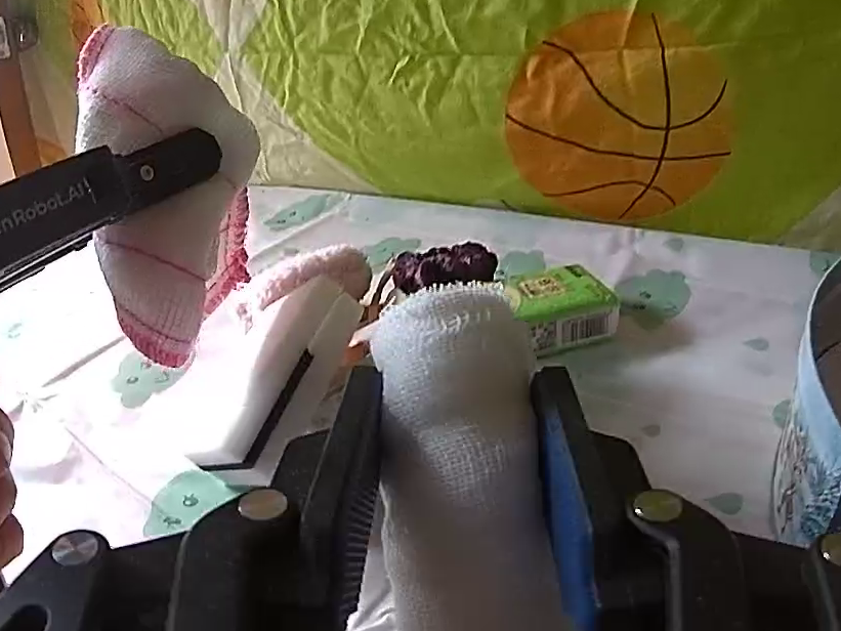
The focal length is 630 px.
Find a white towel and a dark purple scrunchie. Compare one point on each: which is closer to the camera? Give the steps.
White towel: at (484, 625), depth ≈ 8.8 cm
Dark purple scrunchie: at (460, 263), depth ≈ 34.2 cm
Compare the depths: 8.8 < 34.2
Answer: white towel
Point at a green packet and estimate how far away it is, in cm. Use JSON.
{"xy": [569, 305], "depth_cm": 30.6}
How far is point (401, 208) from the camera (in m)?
0.502
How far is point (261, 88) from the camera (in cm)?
50.1
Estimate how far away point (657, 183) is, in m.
0.394
